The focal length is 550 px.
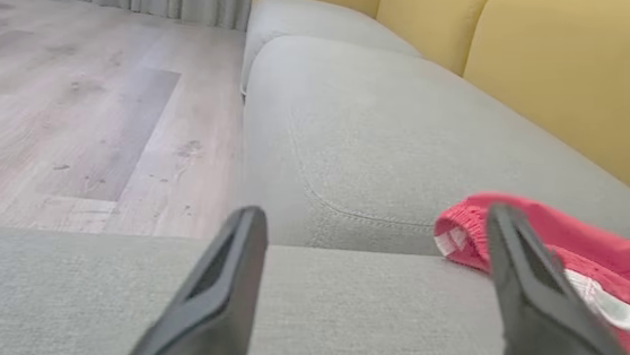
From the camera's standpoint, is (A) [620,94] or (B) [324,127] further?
(A) [620,94]

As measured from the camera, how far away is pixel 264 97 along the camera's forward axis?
109.1 cm

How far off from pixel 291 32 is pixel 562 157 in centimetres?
98.7

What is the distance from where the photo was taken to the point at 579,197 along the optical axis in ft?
2.268

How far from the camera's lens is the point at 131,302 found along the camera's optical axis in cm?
31.3

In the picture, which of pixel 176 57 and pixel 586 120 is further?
pixel 176 57

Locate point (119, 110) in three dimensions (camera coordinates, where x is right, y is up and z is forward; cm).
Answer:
(-59.4, 20.6, 175.1)

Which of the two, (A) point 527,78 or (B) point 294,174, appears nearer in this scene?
(B) point 294,174

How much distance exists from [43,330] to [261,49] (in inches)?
53.61

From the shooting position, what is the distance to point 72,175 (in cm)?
128.7

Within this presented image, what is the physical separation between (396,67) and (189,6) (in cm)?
255.9

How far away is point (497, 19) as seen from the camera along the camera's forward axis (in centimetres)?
149.6

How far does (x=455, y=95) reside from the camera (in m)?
1.117

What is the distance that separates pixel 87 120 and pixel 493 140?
121.5cm

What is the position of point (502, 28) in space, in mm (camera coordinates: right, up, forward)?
(505, 401, 1444)

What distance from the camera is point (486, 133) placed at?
86.1cm

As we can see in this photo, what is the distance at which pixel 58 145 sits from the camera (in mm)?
1427

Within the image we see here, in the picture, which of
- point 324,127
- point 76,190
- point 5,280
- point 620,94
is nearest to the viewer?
point 5,280

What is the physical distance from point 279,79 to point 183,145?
570 millimetres

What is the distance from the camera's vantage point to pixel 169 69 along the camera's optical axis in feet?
7.626

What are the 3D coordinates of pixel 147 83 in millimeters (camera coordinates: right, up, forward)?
(-602, 343, 2070)

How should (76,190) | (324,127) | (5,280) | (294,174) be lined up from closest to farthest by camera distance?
(5,280)
(294,174)
(324,127)
(76,190)

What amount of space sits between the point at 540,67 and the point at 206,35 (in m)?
2.335
